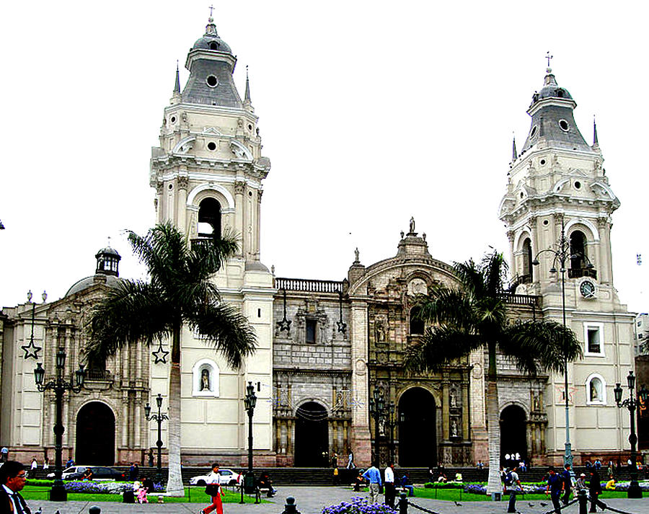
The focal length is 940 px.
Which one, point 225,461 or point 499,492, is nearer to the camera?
point 499,492

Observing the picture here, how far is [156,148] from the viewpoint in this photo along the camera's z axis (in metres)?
54.4

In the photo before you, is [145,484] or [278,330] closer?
[145,484]

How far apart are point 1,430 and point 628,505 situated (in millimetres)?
32581

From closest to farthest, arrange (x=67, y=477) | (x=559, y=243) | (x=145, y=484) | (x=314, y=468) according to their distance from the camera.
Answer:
1. (x=145, y=484)
2. (x=67, y=477)
3. (x=314, y=468)
4. (x=559, y=243)

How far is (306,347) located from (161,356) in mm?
8110

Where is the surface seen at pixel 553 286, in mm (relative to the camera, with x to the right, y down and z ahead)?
(14064, 1816, 57875)

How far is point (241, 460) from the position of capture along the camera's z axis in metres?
50.0

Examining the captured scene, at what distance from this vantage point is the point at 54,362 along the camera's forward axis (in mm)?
50156

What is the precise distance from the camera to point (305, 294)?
175 feet

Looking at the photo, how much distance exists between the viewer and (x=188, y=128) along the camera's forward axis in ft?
177

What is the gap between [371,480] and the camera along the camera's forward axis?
99.9 ft

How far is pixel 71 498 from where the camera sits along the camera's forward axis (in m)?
31.3

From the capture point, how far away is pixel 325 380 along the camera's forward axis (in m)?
52.8

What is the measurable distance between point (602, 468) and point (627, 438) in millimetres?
4256

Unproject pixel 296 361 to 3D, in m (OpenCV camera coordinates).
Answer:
(-1.59, 5.84, 52.66)

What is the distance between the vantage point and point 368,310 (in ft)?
179

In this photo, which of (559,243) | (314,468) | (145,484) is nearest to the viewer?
(145,484)

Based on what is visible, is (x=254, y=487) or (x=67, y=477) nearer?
(x=254, y=487)

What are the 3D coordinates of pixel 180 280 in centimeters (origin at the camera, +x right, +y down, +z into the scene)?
(-534, 88, 3500)

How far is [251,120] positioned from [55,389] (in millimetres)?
27295

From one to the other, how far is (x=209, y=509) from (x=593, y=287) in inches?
1607

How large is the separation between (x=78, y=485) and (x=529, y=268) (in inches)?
1423
